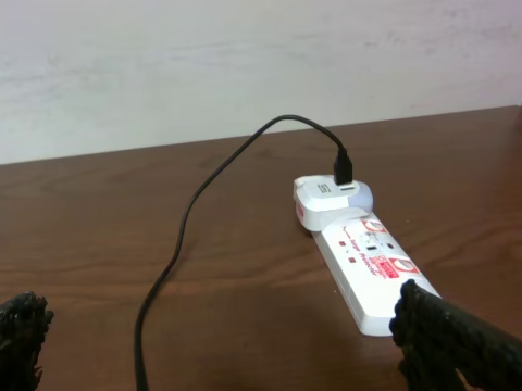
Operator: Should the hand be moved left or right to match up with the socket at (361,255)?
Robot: right
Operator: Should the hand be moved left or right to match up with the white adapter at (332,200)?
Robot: right
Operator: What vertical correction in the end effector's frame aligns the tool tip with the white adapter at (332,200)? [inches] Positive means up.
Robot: -2.8
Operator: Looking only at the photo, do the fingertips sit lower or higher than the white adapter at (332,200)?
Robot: lower
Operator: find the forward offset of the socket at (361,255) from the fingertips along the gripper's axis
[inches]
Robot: 7.3
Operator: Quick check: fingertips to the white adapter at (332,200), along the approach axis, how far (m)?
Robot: 0.225
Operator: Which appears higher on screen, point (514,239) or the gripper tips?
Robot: point (514,239)
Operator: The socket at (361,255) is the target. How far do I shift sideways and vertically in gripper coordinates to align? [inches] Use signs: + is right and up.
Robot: (5.1, -4.1)
